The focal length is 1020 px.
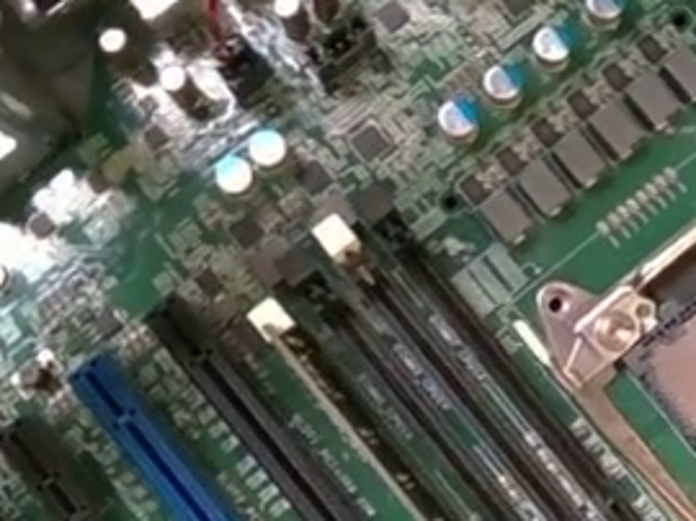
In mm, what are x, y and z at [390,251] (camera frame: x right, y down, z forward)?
(10, -2, 225)

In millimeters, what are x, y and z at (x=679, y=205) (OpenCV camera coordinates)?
(74, -13, 222)

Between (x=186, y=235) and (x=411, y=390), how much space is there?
61 mm

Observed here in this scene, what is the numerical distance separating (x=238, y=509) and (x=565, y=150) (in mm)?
106

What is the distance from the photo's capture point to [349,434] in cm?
22.1

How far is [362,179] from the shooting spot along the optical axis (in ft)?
0.756

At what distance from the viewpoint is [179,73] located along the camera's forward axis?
225mm

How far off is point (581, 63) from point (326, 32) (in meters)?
0.057

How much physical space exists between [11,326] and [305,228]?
0.068 meters

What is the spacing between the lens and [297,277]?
0.685ft

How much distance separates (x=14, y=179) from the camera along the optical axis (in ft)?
0.775

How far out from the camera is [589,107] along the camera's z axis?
226mm

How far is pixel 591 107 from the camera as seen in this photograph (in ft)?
0.740

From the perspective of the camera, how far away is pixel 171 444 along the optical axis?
217 millimetres

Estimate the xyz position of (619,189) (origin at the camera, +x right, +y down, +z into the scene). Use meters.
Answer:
(0.061, -0.016, 0.224)

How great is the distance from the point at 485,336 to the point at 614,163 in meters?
0.049

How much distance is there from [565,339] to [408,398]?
0.037 metres

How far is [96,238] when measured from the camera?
23.5cm
